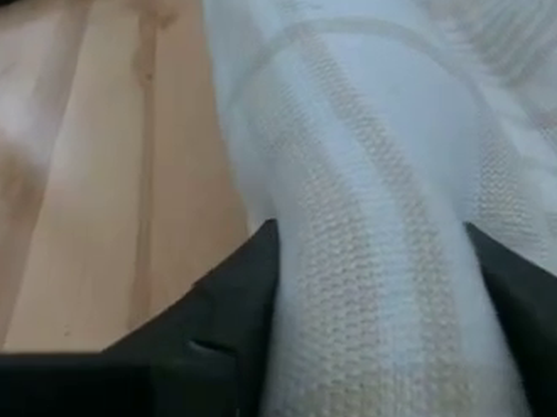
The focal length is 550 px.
Q: I need to line up with the roll at (338,179). How far sideways?
A: 0.8 cm left
Q: From the camera, how far is the roll at (338,179)?
A: 9.3 cm
